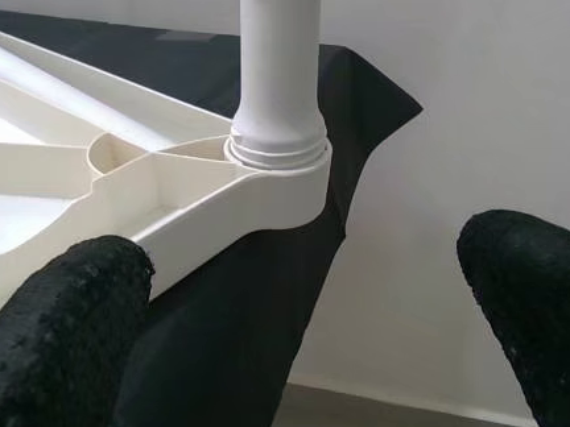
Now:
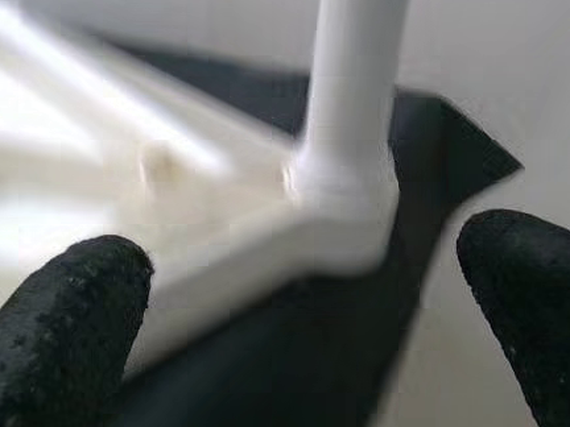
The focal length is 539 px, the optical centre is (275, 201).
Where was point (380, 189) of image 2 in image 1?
[306, 146]
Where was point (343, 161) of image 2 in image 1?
[270, 125]
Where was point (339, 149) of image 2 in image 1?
[266, 115]
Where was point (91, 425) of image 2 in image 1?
on the gripper
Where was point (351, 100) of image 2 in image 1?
[271, 71]
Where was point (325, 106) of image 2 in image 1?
[248, 77]
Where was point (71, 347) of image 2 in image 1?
on the gripper
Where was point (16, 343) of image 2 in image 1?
on the gripper
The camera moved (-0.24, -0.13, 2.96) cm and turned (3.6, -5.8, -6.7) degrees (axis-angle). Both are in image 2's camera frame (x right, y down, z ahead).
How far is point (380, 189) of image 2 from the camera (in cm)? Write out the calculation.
In image 1: (306, 146)
Lens distortion: small
Without the rotation = (306, 146) rotated by (-3.6, 5.8, 6.7) degrees = (365, 187)
Shift in x = 365 − 380 = -15 px
Pixels from centre = 365 − 275 = 90 px
Depth = (focal length × move right − pixels from centre × move ahead) ÷ shift = (539 × (-0.24) − 90 × 2.96) ÷ (-15) = (-129.36 − 266.4) ÷ (-15) = -395.76 ÷ (-15) = 26.4 cm
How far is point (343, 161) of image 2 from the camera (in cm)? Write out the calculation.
In image 1: (270, 125)
Lens distortion: small
Without the rotation = (270, 125) rotated by (-3.6, 5.8, 6.7) degrees = (331, 162)
Shift in x = 331 − 343 = -12 px
Pixels from centre = 331 − 275 = 56 px
Depth = (focal length × move right − pixels from centre × move ahead) ÷ shift = (539 × (-0.24) − 56 × 2.96) ÷ (-12) = (-129.36 − 165.76) ÷ (-12) = -295.12 ÷ (-12) = 24.6 cm
